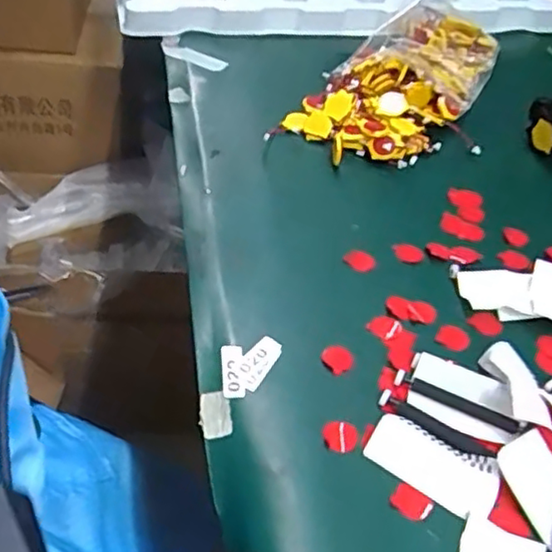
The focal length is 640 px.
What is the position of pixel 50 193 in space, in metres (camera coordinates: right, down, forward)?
(-0.351, -0.129, 0.961)

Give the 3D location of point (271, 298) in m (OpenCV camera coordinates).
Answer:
(-0.003, 0.012, 0.353)

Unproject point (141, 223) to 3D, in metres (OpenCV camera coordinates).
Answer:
(-0.220, -0.086, 1.021)

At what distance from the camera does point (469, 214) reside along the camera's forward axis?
0.425 m

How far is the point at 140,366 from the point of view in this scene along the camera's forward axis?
896 millimetres

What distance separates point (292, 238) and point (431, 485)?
0.168 m

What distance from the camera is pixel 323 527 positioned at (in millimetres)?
267

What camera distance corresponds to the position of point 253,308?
1.133 ft

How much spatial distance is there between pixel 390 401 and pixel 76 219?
720mm

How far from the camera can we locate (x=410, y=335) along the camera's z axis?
1.126 feet

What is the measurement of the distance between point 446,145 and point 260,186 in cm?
14.2

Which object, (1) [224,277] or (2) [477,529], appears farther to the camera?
(1) [224,277]

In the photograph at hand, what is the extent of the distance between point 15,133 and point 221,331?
76.7 centimetres

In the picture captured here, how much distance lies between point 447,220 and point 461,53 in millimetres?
212

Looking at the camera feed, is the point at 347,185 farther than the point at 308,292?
Yes

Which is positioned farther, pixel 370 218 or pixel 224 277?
pixel 370 218

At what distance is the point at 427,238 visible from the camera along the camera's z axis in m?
0.400

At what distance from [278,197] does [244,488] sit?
0.206m

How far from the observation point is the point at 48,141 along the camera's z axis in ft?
3.181

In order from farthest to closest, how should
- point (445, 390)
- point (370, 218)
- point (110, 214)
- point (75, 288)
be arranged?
point (110, 214) → point (75, 288) → point (370, 218) → point (445, 390)

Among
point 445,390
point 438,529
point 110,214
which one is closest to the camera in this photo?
point 438,529

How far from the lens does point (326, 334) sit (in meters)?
0.337

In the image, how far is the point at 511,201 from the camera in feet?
1.441
